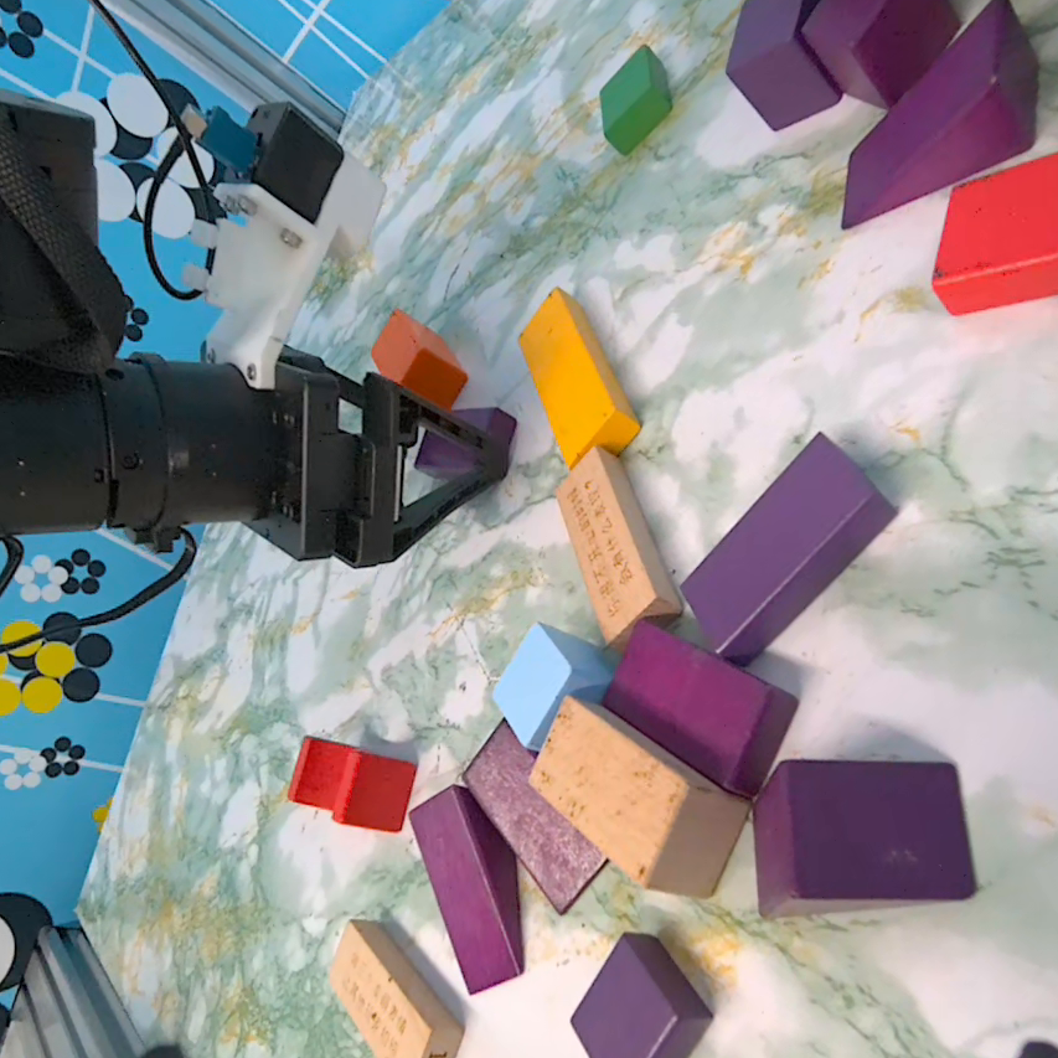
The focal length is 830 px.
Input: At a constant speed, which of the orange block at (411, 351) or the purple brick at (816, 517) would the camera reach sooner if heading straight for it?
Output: The purple brick
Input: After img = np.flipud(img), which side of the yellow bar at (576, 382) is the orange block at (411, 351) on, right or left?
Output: Left
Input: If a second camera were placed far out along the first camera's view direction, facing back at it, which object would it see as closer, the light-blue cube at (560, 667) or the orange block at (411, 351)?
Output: The orange block
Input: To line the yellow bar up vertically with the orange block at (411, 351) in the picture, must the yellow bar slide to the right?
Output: No
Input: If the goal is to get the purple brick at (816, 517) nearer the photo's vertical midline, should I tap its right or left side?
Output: Right
